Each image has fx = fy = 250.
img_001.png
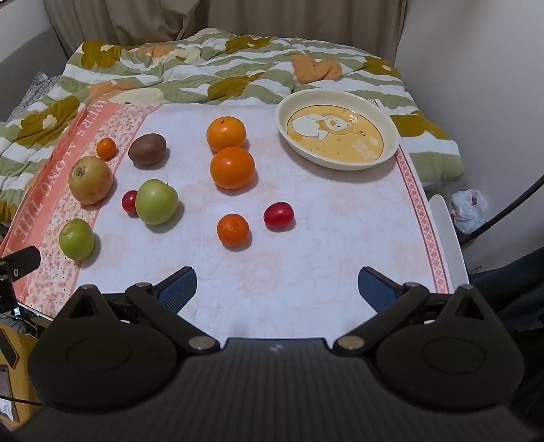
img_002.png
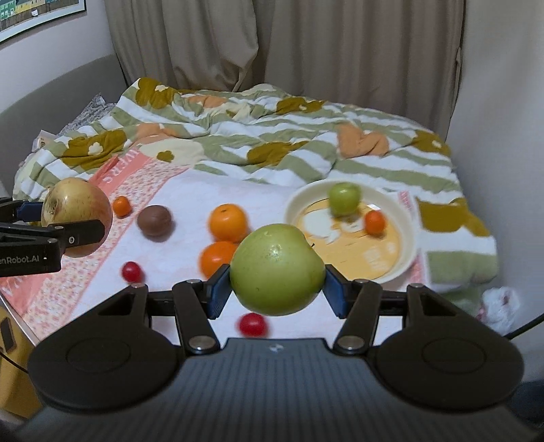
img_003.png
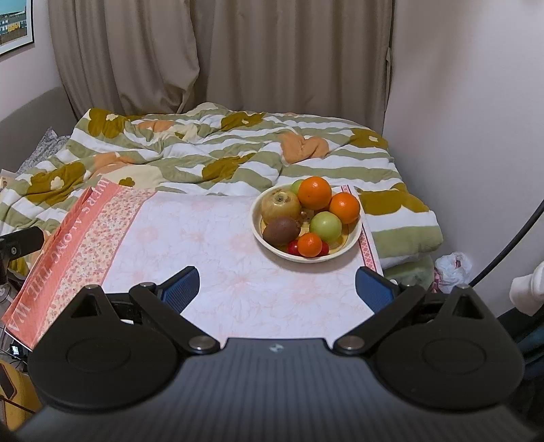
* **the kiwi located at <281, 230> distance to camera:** 0.400 m
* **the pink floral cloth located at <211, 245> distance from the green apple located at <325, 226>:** 0.200 m
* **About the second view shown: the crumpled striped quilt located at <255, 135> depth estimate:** 0.948 m
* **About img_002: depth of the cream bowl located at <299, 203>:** 0.392 m
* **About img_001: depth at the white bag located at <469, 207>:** 0.660 m
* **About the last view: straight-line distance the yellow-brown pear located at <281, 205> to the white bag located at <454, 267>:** 0.683 m
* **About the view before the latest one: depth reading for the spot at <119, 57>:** 1.292 m
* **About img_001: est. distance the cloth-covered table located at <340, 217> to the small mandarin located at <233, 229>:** 0.134 m
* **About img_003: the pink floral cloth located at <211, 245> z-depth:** 0.436 m
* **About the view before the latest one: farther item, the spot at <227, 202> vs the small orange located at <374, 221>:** the spot at <227, 202>
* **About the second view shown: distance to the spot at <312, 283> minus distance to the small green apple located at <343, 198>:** -0.249 m
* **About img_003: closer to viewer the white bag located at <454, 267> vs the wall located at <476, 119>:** the wall
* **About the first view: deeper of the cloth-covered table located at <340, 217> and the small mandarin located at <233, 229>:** the cloth-covered table
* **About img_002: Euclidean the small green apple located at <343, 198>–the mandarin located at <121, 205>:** 0.375 m
